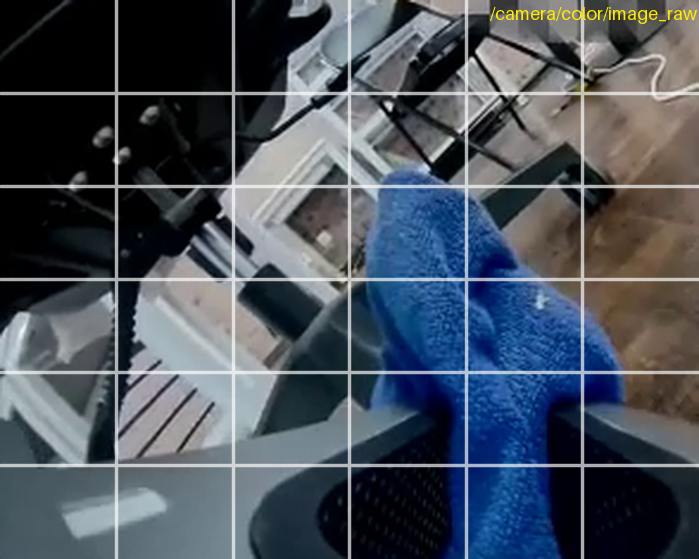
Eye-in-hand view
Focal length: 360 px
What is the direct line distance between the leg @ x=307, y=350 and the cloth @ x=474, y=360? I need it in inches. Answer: 10.3
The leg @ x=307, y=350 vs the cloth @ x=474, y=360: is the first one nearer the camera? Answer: no
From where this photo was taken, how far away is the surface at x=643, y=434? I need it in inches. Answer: 2.4
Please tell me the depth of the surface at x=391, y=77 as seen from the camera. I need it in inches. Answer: 101.2
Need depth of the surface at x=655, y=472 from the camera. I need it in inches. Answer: 1.9
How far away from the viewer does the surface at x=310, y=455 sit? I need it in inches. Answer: 3.1
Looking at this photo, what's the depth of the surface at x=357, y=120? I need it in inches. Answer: 105.8
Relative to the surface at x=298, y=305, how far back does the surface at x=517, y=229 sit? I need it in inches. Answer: 7.4
